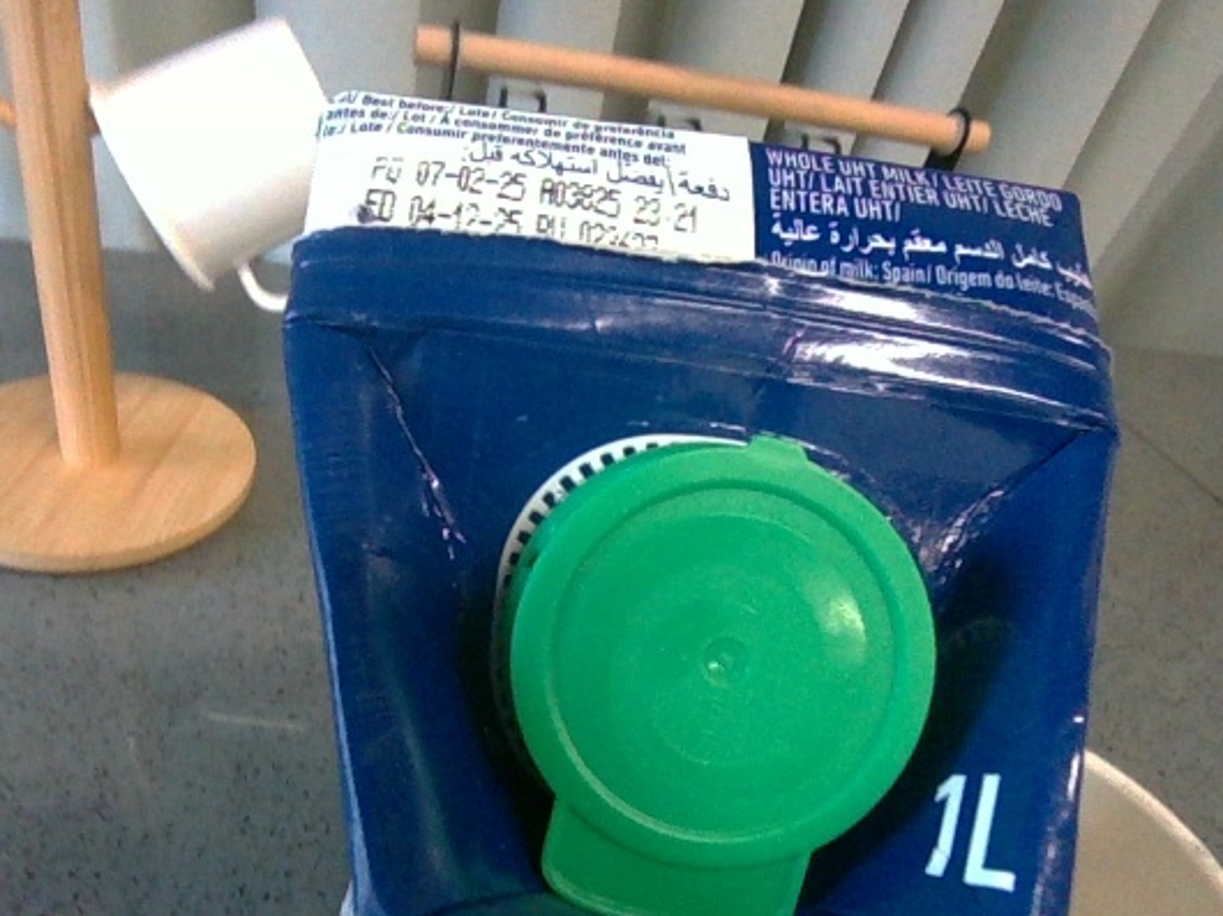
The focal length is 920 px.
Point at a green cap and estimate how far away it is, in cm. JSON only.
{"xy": [721, 626], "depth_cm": 6.9}
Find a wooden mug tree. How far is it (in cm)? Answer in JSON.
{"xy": [79, 467], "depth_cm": 35.7}
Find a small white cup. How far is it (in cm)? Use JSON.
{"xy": [208, 130], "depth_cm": 28.3}
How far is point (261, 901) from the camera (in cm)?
24.6
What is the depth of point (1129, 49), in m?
0.56
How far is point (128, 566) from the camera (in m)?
0.34
